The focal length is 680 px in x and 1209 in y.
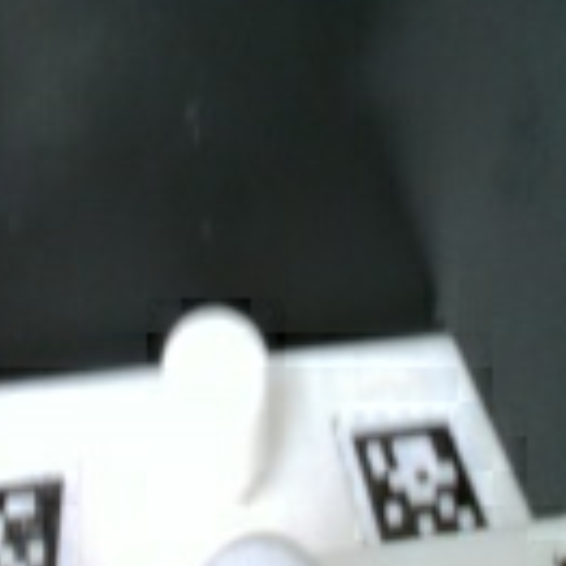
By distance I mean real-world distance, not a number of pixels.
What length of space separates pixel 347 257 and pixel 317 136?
0.018 m

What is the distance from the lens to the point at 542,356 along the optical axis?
165 mm

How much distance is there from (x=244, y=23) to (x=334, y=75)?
1.9 cm

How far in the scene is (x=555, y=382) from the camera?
0.552ft

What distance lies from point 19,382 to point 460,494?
8.7 cm

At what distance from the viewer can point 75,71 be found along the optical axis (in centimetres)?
12.1

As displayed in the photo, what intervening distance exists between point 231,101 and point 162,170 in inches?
0.61

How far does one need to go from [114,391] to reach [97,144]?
0.030 metres

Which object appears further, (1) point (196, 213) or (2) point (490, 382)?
(2) point (490, 382)

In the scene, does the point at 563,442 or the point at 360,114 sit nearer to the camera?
the point at 360,114

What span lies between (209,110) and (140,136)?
0.013 meters

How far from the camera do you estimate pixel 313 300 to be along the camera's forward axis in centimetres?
14.7

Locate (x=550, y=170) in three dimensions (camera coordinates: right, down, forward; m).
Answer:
(0.056, -0.013, 0.150)

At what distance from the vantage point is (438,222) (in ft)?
0.486

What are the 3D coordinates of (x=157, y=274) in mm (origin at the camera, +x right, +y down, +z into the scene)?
(-25, -1, 137)

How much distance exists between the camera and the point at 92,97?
12.3 cm

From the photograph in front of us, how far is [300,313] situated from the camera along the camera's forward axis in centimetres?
14.7

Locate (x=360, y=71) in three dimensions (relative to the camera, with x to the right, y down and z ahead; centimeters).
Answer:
(1.5, -2.3, 13.4)

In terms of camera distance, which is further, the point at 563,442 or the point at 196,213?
the point at 563,442

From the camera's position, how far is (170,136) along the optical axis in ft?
0.423

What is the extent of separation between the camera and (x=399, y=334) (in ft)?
0.507
